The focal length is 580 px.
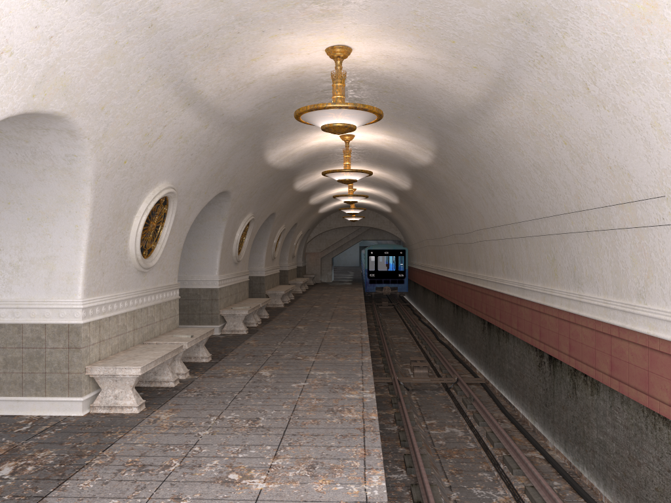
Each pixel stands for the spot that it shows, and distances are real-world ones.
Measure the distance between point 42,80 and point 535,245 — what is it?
668cm

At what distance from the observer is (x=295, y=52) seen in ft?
21.2

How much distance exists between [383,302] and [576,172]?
24.8m

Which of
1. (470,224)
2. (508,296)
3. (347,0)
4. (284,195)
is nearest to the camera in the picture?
(347,0)

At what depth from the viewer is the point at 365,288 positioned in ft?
95.8

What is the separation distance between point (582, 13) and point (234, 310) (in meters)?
9.46

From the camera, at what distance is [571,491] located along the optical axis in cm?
666

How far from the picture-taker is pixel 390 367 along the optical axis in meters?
13.3

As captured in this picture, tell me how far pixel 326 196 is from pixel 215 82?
15252mm

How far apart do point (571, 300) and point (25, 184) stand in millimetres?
6317

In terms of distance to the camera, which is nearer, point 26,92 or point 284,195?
point 26,92

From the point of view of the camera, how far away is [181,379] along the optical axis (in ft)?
25.9

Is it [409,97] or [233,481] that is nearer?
[233,481]

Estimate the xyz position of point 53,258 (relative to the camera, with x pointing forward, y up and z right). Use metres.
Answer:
(6.16, -0.07, -2.99)

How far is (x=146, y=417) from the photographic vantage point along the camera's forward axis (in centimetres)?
608

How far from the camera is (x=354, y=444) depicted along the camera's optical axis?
5.22 meters

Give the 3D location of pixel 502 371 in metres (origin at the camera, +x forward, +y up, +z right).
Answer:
(11.10, -2.30, 3.20)

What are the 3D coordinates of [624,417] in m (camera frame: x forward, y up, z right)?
(6.02, -1.72, 3.00)

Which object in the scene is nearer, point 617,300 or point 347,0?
point 347,0

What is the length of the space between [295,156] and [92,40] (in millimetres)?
7969

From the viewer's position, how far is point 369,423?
5.85 metres

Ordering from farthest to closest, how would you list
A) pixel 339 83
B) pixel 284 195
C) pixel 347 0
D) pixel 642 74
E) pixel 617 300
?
pixel 284 195
pixel 339 83
pixel 617 300
pixel 347 0
pixel 642 74

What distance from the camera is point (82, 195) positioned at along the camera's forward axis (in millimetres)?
5881
